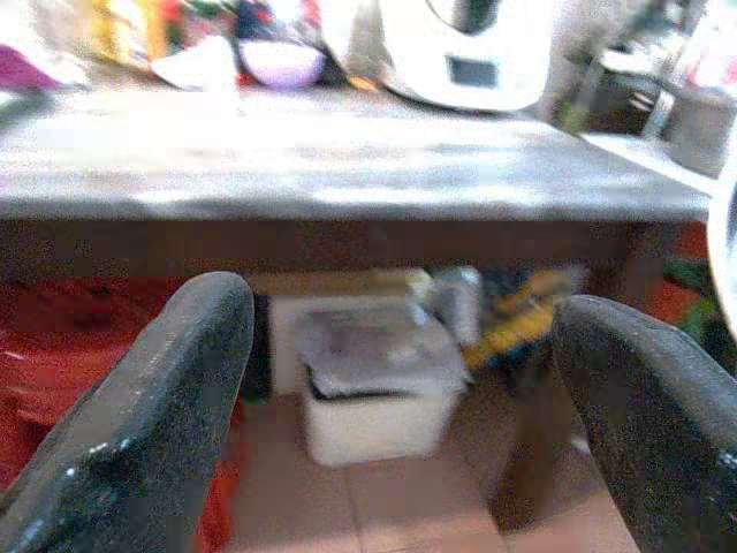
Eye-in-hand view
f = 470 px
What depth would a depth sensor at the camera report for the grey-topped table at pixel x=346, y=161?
0.509 meters, roughly.
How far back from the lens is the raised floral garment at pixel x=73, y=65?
I can't tell, because I don't see any raised floral garment.
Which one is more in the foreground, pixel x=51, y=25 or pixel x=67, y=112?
Pixel x=67, y=112 is in front.
